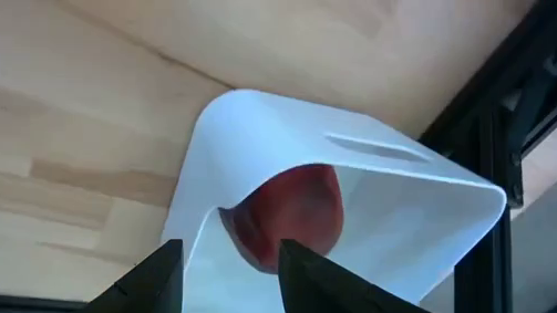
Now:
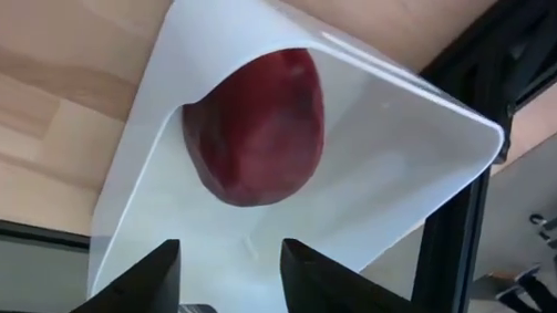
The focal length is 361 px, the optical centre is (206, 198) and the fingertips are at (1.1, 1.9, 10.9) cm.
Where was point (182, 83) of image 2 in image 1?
[215, 189]
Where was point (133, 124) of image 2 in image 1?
[175, 210]
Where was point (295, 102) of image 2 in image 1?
[311, 187]
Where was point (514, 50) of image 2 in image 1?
[508, 103]
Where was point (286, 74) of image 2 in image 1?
[302, 173]
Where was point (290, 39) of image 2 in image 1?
[302, 155]
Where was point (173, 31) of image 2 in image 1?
[203, 143]
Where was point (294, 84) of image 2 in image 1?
[310, 177]
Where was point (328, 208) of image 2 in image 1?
[359, 265]
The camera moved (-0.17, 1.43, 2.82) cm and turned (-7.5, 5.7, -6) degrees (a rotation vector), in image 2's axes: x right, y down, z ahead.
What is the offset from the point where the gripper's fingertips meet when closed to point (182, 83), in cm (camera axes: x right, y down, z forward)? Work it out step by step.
Match in image 1: (215, 189)
Lens distortion: small
Corrected for the turn = (215, 189) rotated by (7.5, -5.7, 6) degrees = (182, 140)
Parallax in y = 140 - 83 = 57 px
Pixels from centre = 140 - 198 = -58 px
Depth = (focal length * move down - pixels from centre * move ahead) / parallax = (361 * 1.43 - (-58) * 2.82) / 57 = (516.23 - (-163.56)) / 57 = 679.79 / 57 = 11.9 cm
Right of the camera = (x - centre x) * depth / focal length = (182 - 206) * 11.9 / 361 = -0.8 cm
Down from the camera = (y - centre y) * depth / focal length = (83 - 198) * 11.9 / 361 = -3.8 cm
From the fingertips = (right, down, depth) - fingertips = (-0.8, -3.8, 11.9) - (1.1, 1.9, 10.9) = (-1.9, -5.7, 1.0) cm
Between the fingers? no
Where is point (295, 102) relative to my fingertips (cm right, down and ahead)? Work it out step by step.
Match in image 1: (311, 187)
Lens distortion: small
Corrected for the turn = (311, 187) rotated by (7.5, -5.7, 6) degrees = (277, 149)
Parallax in y = 149 - 102 = 47 px
Pixels from centre = 149 - 198 = -49 px
Depth = (focal length * move down - pixels from centre * move ahead) / parallax = (361 * 1.43 - (-49) * 2.82) / 47 = (516.23 - (-138.18)) / 47 = 654.41 / 47 = 13.9 cm
Right of the camera = (x - centre x) * depth / focal length = (295 - 206) * 13.9 / 361 = 3.4 cm
Down from the camera = (y - centre y) * depth / focal length = (102 - 198) * 13.9 / 361 = -3.7 cm
From the fingertips = (right, down, depth) - fingertips = (3.4, -3.7, 13.9) - (1.1, 1.9, 10.9) = (2.3, -5.6, 3.0) cm
Between the fingers? no
